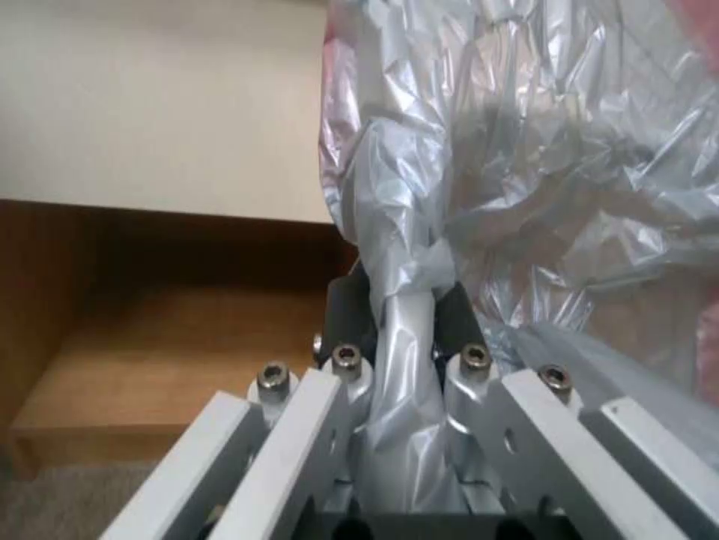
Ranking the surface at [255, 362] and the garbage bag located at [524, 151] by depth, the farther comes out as the surface at [255, 362].
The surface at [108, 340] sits 0.470 metres from the camera.
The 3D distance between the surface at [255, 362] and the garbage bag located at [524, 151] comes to 0.413 metres.
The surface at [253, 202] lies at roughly 0.304 metres from the camera.
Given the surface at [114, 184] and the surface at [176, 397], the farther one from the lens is the surface at [176, 397].
